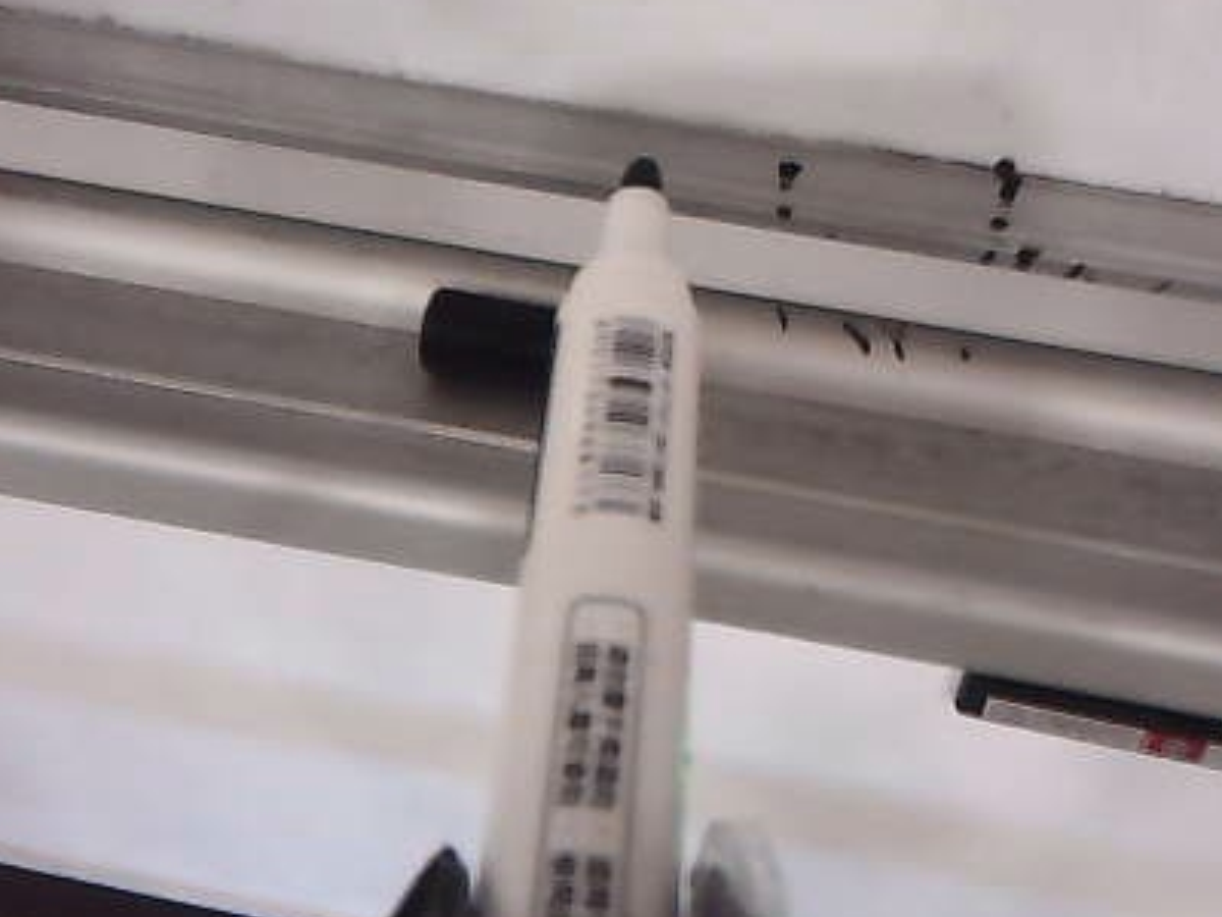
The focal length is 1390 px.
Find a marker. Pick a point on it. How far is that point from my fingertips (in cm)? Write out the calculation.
Where the fingertips would meet: at (559, 909), depth ≈ 9.6 cm
Marker: at (581, 848), depth ≈ 9.4 cm
Forward = object depth - fingertip depth = 9.4 - 9.6 = -0.2 cm
Right of the fingertips ≈ 0.2 cm
Down from the fingertips ≈ -0.5 cm
Distance = √(forward² + right² + down²) = √((-0.2)² + 0.2² + (-0.5)²) = 0.6 cm
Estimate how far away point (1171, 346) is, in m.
0.246
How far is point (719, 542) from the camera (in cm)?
21.3
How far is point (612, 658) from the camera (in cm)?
10.7
